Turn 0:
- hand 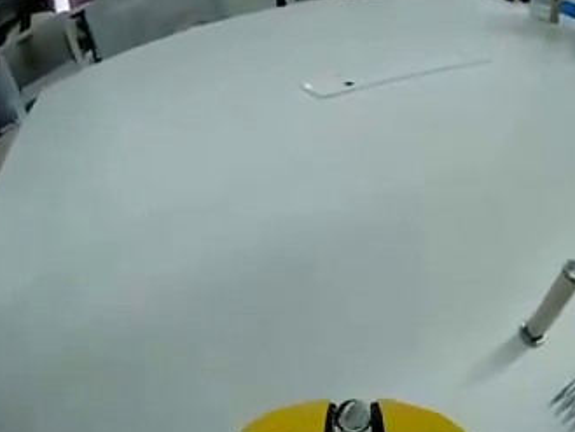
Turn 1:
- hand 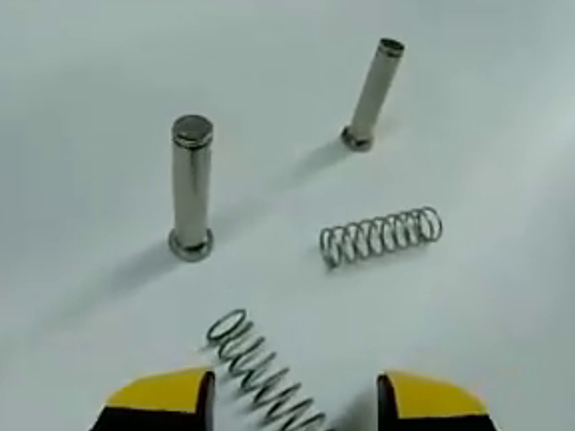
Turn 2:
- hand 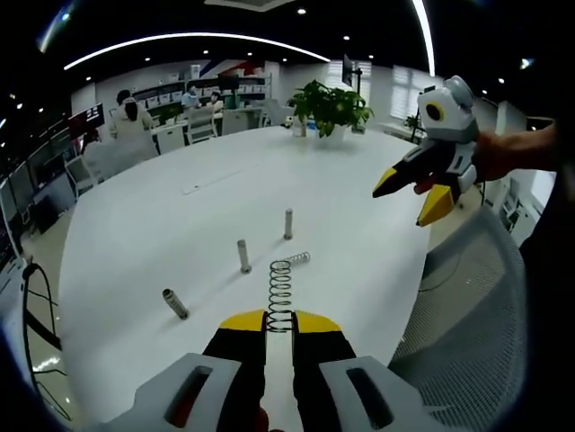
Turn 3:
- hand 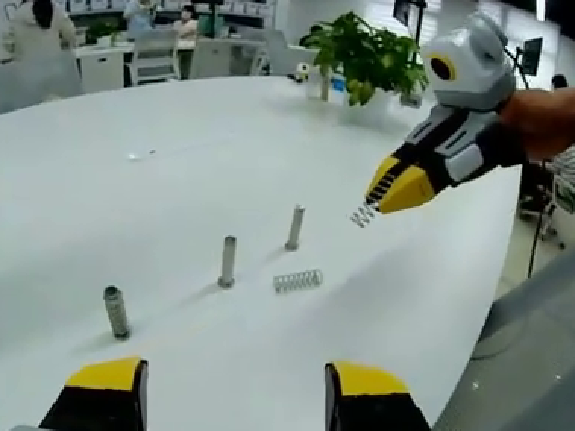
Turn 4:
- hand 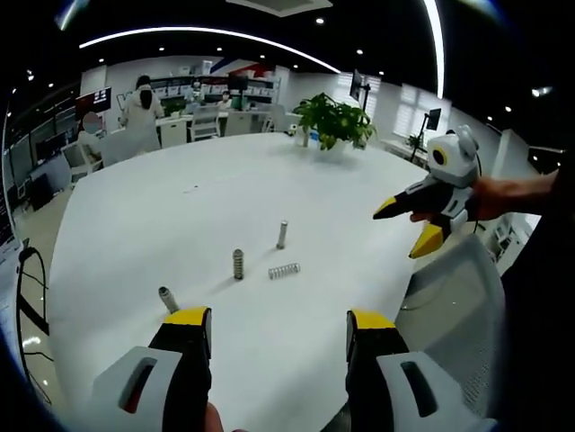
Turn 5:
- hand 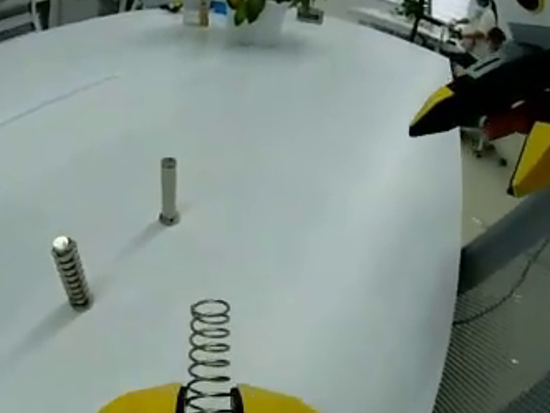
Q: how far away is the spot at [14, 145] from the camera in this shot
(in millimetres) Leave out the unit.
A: 332
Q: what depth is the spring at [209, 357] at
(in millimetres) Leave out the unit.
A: 198
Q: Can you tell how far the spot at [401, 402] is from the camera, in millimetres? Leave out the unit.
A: 195
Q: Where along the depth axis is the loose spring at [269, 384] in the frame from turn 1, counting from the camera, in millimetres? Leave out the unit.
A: 130
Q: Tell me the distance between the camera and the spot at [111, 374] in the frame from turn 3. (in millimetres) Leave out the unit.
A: 80
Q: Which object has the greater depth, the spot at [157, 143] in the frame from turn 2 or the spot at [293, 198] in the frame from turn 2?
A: spot at [157, 143] in the frame from turn 2
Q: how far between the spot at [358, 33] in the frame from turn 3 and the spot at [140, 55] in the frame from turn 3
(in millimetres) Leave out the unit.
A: 2511
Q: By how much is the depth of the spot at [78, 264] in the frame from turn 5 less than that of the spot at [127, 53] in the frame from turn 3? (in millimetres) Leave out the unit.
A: 2279
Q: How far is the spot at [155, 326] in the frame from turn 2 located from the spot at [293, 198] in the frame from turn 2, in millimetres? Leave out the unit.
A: 393
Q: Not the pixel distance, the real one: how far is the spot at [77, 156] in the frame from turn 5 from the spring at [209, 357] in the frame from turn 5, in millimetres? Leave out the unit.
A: 264
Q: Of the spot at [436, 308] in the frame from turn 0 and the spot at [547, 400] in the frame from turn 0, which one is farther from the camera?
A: spot at [436, 308] in the frame from turn 0
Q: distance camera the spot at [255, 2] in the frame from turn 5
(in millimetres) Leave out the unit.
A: 709
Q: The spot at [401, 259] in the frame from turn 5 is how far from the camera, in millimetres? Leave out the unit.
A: 302
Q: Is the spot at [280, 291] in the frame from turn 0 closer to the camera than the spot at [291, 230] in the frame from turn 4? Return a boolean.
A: true
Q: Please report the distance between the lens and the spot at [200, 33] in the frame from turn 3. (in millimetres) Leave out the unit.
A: 3577
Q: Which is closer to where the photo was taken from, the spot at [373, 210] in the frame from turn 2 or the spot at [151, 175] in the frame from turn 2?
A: spot at [373, 210] in the frame from turn 2
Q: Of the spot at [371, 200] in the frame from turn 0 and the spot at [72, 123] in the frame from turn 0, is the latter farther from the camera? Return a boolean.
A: true
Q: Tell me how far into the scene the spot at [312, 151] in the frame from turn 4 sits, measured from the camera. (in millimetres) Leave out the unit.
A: 1011
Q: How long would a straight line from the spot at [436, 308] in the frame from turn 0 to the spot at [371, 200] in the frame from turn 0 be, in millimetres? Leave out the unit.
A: 101
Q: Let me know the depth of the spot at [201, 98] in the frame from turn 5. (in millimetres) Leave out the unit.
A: 494
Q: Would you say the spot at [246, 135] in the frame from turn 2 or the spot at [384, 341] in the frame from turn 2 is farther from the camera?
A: spot at [246, 135] in the frame from turn 2
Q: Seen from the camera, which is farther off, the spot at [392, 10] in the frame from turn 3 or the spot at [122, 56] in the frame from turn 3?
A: spot at [392, 10] in the frame from turn 3
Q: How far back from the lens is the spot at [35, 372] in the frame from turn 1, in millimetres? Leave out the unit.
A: 115
